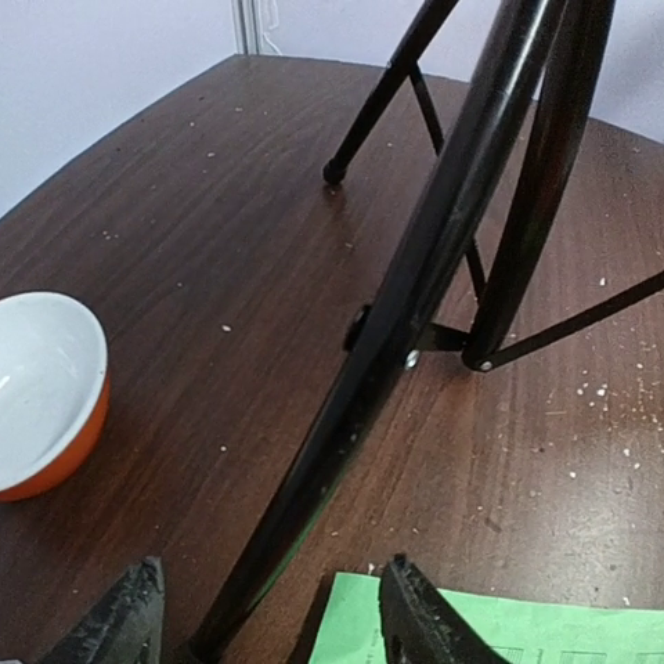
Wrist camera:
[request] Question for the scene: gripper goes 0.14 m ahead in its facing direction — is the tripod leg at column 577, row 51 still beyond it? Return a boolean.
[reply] False
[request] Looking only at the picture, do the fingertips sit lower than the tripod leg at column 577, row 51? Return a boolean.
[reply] True.
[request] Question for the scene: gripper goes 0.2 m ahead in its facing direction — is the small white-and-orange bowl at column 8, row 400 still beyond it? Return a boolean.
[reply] False
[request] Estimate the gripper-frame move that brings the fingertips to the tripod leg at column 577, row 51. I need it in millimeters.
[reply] Move the gripper 96 mm right, 127 mm up and 72 mm forward.
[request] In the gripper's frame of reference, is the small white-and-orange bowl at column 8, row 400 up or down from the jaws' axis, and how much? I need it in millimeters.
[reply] Shift 41 mm down.
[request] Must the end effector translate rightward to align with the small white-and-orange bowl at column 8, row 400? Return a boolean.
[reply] False
